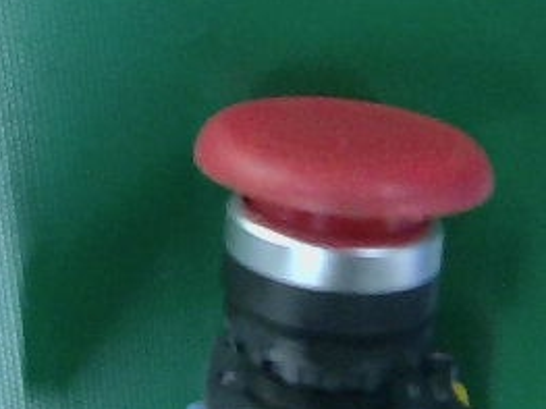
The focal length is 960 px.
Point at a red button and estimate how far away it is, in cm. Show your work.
Pixel: (349, 173)
Endpoints: (204, 171), (490, 171)
Apparent size = 490 − 204 = 286 px
True size ≈ 4.0 cm
Distance = focal length × true size ÷ apparent size = 960 × 4.0 ÷ 286 = 13.4 cm
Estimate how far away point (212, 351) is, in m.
0.14
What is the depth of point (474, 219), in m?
0.15
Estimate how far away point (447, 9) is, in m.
0.15
